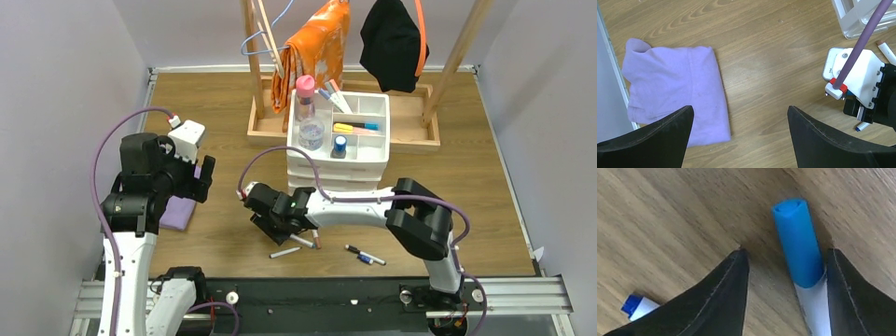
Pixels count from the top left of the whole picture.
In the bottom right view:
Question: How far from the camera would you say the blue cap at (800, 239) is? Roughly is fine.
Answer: Maybe 14cm.

